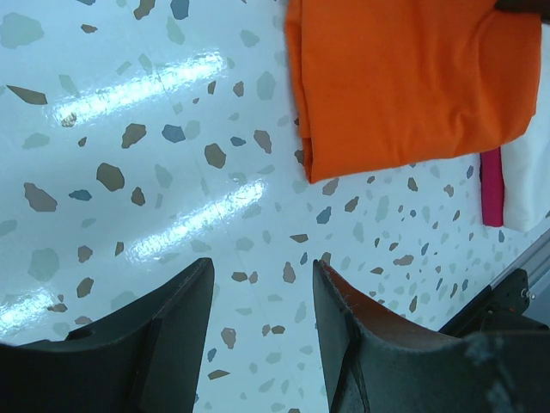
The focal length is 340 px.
I need the approach-axis distance from the fingertips to the orange cloth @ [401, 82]. Answer in inches. Answer: 7.5
What lateral offset do the fingertips have to make up to be aligned with the orange cloth (inches)? Use signs: + is right. Answer: +4.5
